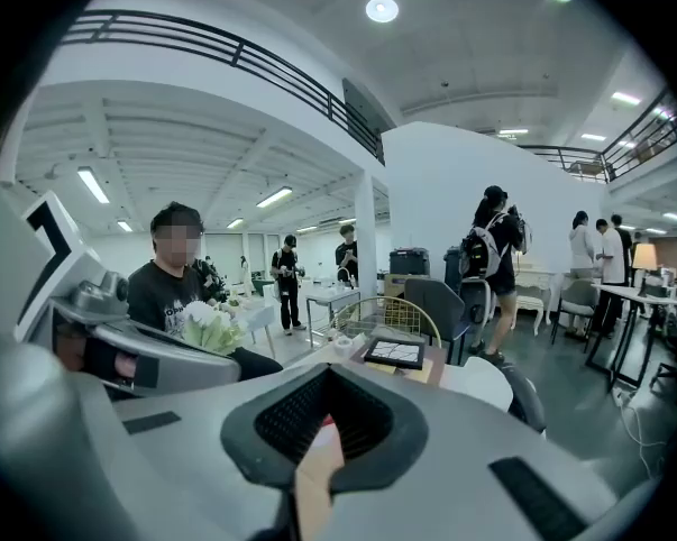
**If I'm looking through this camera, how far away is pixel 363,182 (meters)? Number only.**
2.593

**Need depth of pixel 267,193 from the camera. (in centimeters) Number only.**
329.8

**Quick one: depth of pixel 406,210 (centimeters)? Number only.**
289.4

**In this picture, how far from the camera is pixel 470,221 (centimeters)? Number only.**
225.5

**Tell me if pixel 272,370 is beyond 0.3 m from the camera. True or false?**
True.

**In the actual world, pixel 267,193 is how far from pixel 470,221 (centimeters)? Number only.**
383.8

